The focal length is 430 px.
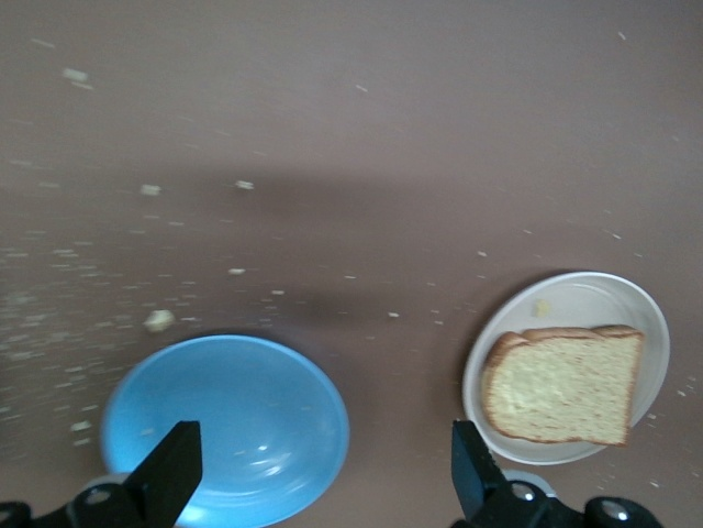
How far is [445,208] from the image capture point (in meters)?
0.351

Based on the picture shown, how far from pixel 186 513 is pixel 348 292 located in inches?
9.91

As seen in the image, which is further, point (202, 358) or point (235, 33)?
point (202, 358)

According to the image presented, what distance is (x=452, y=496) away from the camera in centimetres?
44.5

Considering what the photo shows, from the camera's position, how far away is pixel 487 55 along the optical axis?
320 mm

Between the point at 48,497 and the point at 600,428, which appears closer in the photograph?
the point at 48,497

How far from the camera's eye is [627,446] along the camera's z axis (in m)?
0.456

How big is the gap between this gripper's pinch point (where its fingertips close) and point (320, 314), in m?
0.201

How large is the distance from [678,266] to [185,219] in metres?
0.443

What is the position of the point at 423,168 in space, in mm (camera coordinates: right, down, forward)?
(54, -79, 339)

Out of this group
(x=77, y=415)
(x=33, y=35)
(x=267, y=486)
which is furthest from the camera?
(x=267, y=486)

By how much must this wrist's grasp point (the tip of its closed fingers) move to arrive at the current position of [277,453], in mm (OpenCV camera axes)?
(-62, 109, 228)

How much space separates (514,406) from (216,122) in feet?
1.181

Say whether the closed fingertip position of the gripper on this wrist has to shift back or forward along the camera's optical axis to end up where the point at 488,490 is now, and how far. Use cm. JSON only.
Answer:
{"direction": "back", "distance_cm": 5.4}

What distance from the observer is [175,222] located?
32.5 centimetres

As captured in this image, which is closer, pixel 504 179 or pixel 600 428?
pixel 504 179

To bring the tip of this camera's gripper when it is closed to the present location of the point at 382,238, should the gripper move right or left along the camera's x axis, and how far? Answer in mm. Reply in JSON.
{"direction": "right", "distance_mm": 33}

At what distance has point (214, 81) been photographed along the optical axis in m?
0.300

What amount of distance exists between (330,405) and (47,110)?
1.010ft

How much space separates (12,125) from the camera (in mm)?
291

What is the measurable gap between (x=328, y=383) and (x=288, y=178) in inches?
6.74

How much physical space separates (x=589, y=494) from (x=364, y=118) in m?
0.469

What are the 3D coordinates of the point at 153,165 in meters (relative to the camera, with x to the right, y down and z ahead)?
(-0.148, -0.076, 0.311)

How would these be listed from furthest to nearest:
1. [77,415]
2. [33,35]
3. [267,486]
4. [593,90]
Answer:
1. [267,486]
2. [77,415]
3. [593,90]
4. [33,35]

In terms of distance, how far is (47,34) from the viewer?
0.278 meters

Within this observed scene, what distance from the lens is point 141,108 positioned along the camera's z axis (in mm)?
298

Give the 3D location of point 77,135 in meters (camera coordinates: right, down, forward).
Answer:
(-0.196, -0.094, 0.298)
